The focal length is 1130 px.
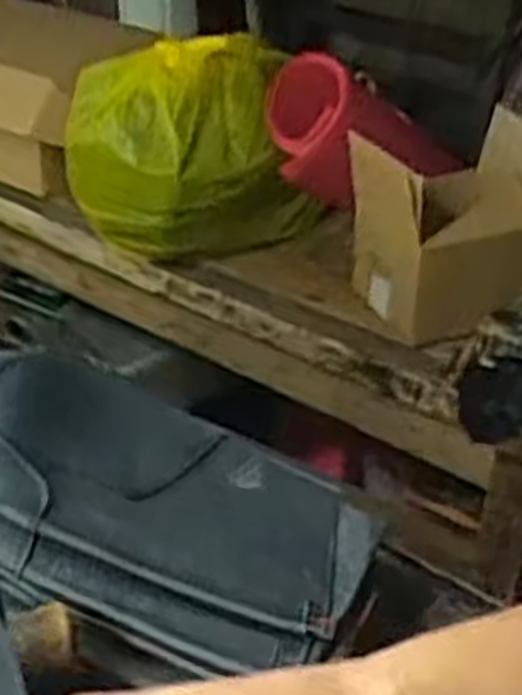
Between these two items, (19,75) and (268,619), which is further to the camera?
(19,75)

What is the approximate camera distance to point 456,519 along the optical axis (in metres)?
1.204

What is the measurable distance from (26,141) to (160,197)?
23.3cm

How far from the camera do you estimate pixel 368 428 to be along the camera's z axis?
112.3 cm

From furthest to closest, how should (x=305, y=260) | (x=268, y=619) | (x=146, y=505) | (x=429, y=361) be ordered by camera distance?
(x=305, y=260) > (x=429, y=361) > (x=146, y=505) > (x=268, y=619)

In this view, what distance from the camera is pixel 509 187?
40.98 inches

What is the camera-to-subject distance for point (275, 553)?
0.431m

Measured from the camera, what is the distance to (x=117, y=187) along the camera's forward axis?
1165 millimetres

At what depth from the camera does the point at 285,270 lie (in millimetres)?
1225

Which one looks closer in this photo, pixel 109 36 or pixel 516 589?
pixel 516 589

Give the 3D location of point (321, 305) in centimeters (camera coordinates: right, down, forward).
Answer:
(6.0, -4.0, 116.0)

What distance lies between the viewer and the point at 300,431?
51.84 inches

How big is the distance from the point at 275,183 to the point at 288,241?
2.83 inches

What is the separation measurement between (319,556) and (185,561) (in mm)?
52

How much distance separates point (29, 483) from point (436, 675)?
207 mm

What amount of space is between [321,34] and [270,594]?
2459mm

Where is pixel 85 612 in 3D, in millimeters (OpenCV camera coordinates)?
(-66, 100, 418)

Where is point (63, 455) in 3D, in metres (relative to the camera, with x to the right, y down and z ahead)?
(-0.079, 0.043, 0.445)

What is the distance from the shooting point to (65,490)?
1.427ft

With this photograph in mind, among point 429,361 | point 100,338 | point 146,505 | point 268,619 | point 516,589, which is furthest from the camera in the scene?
point 100,338

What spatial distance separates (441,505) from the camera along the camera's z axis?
3.963ft

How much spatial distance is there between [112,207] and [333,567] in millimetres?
808
